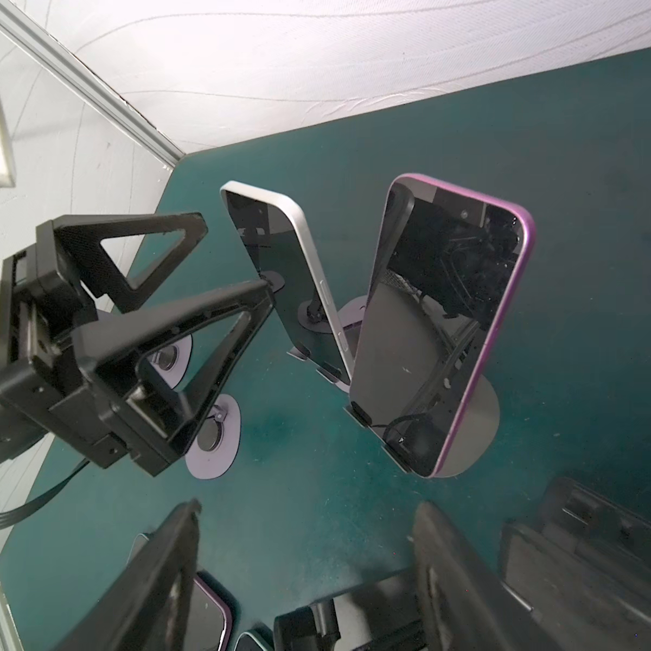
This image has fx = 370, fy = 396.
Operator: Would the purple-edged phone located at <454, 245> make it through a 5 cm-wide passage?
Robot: no
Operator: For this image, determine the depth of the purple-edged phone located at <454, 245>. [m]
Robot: Depth: 0.159 m.
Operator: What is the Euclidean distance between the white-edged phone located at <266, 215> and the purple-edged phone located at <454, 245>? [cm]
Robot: roughly 9.3 cm
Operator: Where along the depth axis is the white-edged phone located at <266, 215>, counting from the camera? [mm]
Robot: Close to 191 mm.
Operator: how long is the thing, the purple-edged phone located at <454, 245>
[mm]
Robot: I'd put the purple-edged phone located at <454, 245> at 147 mm.
